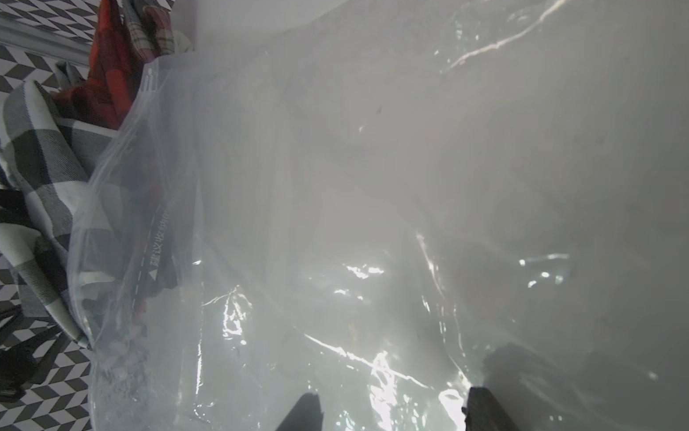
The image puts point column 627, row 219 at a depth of 6.5 cm.
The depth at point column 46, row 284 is 24.1 cm.
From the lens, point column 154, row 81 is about 26.5 cm away.
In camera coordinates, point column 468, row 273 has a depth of 9.4 cm.
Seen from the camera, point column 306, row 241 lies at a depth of 14.7 cm.
